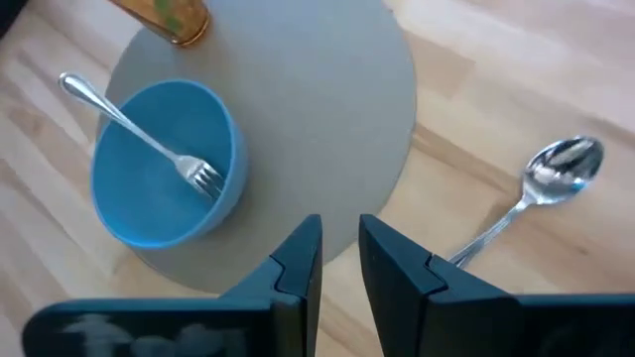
Sideways adjustment for the metal fork? In cm, please.
left by 12.8 cm

How far ahead of your fingertips is the metal fork, counting only the way the gripper faces? In cm, please.
approx. 20.4 cm

How far from the tips of my gripper is the silver spoon @ (561, 170)? In cm, please.
approx. 22.1 cm

